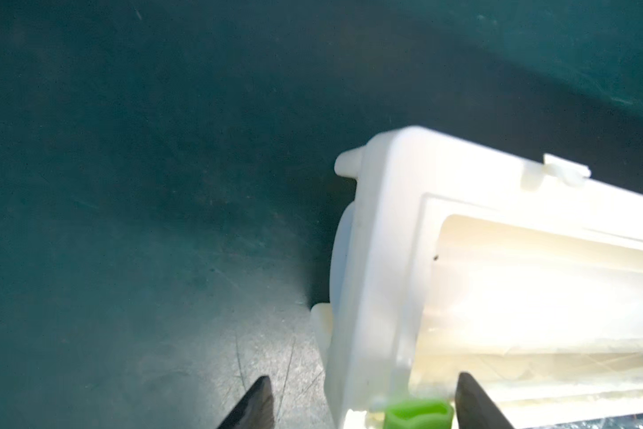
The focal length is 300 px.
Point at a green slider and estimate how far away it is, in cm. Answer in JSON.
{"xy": [418, 422], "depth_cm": 8.8}
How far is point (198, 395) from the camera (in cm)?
14.9
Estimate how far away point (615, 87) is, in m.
0.204
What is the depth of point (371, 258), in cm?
8.8
